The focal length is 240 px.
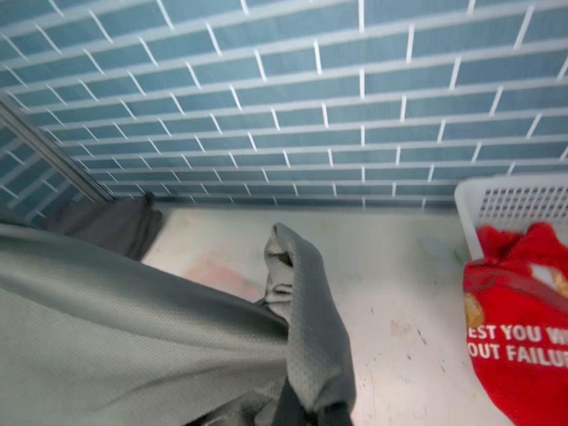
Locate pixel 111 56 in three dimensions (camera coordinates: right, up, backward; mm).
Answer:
(-292, 250, -454)

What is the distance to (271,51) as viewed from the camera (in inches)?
14.55

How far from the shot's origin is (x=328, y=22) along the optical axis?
0.323m

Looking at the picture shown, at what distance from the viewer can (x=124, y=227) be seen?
0.591 metres

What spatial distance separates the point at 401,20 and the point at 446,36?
62 mm

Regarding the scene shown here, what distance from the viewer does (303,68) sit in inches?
14.65

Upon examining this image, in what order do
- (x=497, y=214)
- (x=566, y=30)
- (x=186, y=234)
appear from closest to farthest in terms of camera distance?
1. (x=566, y=30)
2. (x=497, y=214)
3. (x=186, y=234)

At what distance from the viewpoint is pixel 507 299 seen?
0.238 metres

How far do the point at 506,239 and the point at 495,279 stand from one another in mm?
159

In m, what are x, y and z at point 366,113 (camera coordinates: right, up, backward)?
(0.141, 0.154, -0.393)

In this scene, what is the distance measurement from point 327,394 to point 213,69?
18.02 inches

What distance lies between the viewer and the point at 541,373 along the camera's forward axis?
0.198 metres

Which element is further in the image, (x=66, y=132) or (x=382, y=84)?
(x=66, y=132)

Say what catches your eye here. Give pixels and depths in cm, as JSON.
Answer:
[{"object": "red t-shirt", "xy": [537, 332], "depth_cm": 21.4}]

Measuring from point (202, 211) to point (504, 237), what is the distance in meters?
0.638

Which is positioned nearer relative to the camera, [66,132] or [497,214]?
[497,214]

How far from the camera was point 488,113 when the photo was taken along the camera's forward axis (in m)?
0.341

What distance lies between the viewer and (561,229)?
35.1cm
